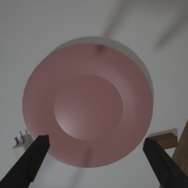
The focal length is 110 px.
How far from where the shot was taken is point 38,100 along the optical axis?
0.21 meters

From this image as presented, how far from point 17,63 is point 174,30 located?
306 mm

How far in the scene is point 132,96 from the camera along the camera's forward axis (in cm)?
21.9

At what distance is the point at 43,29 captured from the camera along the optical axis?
0.20 m

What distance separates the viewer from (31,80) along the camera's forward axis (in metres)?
0.20

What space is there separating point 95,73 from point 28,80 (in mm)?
124

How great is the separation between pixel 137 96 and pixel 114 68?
0.236 feet

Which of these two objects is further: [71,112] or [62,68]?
[71,112]

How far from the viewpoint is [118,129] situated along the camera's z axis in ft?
0.78

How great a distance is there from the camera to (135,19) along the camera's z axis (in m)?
0.20

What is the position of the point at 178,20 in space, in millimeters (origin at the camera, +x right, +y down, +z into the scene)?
(157, -136, 203)

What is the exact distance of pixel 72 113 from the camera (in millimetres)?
231

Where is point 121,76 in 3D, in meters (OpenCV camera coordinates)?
(0.053, -0.033, 0.211)

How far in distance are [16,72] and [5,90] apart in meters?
0.04

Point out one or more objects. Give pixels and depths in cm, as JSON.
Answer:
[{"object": "block", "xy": [166, 140], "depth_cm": 23.2}, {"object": "plug", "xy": [20, 146], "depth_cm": 22.2}, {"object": "plate", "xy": [88, 104], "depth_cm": 22.8}]

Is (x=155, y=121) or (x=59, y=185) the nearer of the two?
(x=155, y=121)

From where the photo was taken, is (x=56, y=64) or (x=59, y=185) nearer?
(x=56, y=64)

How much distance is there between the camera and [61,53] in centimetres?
19.1
